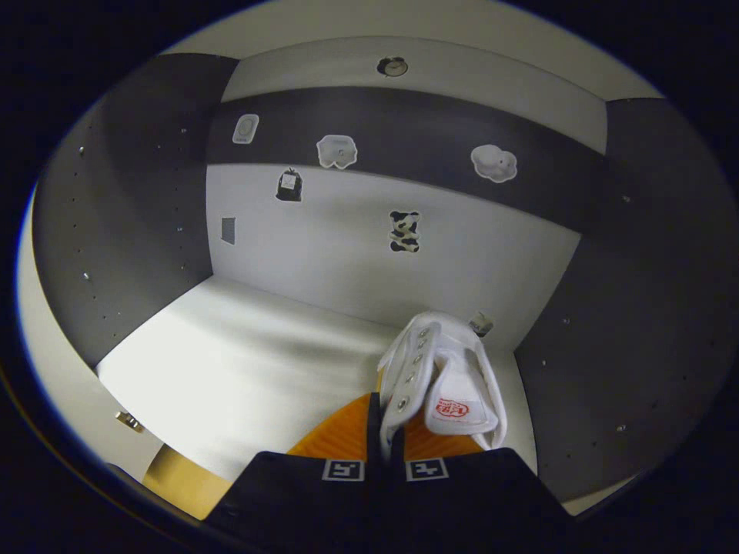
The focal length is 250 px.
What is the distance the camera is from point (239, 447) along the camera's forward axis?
131mm

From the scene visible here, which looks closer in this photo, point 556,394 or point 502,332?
point 556,394

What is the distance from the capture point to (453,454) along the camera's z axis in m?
0.07

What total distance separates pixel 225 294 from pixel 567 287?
0.45 metres

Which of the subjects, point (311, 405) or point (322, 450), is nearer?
point (322, 450)

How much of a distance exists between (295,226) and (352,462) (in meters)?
0.28

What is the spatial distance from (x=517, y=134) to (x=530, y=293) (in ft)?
0.69

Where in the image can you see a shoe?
(444, 381)

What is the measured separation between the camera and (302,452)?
0.07 m

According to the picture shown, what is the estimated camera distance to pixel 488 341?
0.30 meters

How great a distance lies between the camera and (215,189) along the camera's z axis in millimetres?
286

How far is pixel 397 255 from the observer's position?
277 mm

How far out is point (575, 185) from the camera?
0.18 meters

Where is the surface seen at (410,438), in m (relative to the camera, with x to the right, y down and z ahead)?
(0.017, 0.078, 0.083)

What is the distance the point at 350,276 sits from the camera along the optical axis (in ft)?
0.99

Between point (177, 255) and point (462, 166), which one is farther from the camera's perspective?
point (177, 255)

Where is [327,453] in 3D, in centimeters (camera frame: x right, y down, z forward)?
(-1.8, 7.8, 7.2)

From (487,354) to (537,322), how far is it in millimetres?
84
